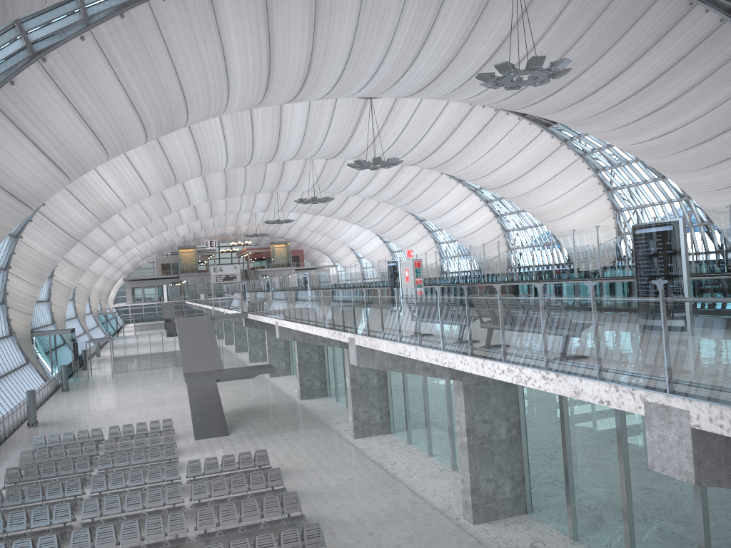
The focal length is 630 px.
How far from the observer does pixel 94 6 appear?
2234 cm

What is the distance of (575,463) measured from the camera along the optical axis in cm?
1435

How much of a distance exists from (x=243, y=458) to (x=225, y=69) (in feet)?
56.0

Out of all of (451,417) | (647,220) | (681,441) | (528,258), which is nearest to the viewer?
(681,441)

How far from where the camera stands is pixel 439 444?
70.3 feet

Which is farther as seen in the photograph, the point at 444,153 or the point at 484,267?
the point at 444,153

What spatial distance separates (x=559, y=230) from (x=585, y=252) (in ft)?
150

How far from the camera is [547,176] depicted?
5461 cm

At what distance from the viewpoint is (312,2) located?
2653 centimetres

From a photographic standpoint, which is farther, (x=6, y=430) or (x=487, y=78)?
(x=6, y=430)

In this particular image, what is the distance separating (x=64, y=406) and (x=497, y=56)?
31839 millimetres

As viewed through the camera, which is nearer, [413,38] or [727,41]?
[413,38]

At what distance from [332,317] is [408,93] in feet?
77.8

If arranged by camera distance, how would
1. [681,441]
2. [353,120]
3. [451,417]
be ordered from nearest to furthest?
[681,441] → [451,417] → [353,120]

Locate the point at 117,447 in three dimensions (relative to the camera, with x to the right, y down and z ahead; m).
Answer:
(-9.74, 6.80, 24.86)

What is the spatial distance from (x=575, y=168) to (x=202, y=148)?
3057cm

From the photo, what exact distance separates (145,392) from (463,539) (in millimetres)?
30924

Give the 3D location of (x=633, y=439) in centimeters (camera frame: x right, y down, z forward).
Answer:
(530, 328, 1252)

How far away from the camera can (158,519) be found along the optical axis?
15.3 metres

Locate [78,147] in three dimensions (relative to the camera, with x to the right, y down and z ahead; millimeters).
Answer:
(-12464, -5510, 27531)

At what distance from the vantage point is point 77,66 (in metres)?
24.1

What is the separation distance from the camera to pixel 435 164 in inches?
2200

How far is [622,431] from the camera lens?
502 inches
